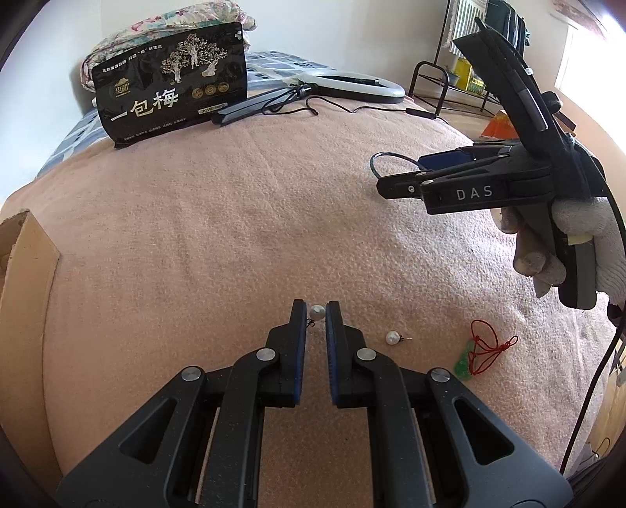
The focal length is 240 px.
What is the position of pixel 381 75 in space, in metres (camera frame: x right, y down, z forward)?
(0.544, -1.390, 1.531)

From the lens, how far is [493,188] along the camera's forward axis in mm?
98

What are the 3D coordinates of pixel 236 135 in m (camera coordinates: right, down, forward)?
(-0.100, -0.146, 0.279)

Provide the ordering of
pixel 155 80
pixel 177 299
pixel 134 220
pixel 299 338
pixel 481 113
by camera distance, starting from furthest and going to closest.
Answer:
pixel 481 113
pixel 155 80
pixel 134 220
pixel 177 299
pixel 299 338

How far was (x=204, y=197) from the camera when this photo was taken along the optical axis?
7.85 inches

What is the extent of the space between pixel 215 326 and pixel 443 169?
174mm

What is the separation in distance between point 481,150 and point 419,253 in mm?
114

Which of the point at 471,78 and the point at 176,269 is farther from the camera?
the point at 471,78

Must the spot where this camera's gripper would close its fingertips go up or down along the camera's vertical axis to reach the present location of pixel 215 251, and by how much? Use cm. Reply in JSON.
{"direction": "up", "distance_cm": 3.2}

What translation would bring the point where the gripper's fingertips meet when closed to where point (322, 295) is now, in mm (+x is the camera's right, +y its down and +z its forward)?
(6, -5, 20)

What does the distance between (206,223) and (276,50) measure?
1.532 metres

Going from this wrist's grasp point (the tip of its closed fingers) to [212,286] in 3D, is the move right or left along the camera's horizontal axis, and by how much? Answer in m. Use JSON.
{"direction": "left", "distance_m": 0.066}

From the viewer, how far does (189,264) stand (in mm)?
155

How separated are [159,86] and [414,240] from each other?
0.377m

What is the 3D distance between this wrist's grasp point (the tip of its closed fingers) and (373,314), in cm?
4.1

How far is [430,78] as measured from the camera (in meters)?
1.365

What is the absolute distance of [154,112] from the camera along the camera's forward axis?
252 millimetres

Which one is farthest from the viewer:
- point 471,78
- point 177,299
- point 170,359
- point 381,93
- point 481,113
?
point 481,113

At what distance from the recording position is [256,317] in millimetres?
137

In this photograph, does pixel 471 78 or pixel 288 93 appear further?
pixel 471 78

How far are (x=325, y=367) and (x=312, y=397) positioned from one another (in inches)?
0.76

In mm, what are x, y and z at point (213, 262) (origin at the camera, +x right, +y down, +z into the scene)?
(-70, 11, 158)

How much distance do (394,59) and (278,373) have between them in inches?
85.86

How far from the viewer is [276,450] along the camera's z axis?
90mm

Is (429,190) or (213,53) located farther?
(213,53)

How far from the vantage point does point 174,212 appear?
18.5cm

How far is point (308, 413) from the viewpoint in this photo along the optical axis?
0.105 m
